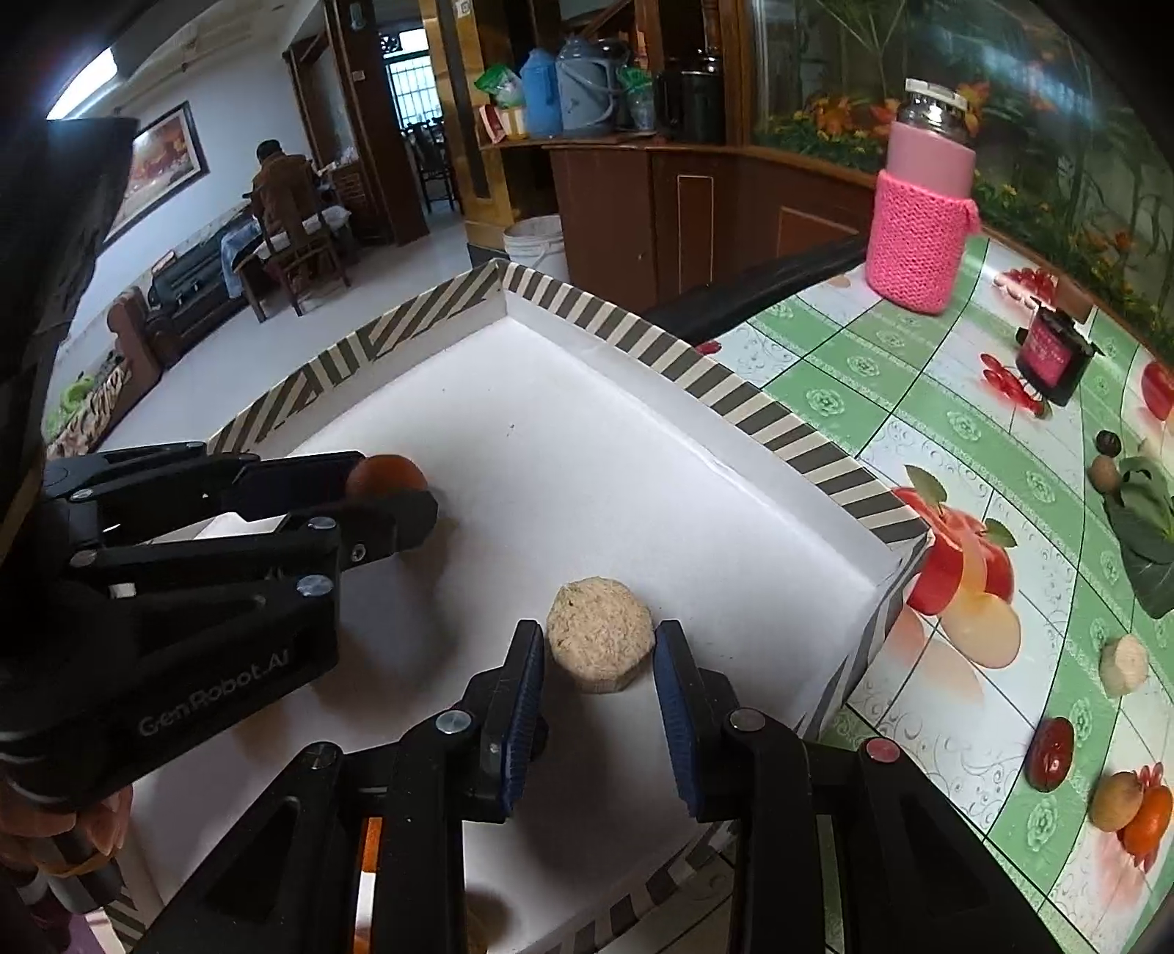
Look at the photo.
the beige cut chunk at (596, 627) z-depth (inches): 5
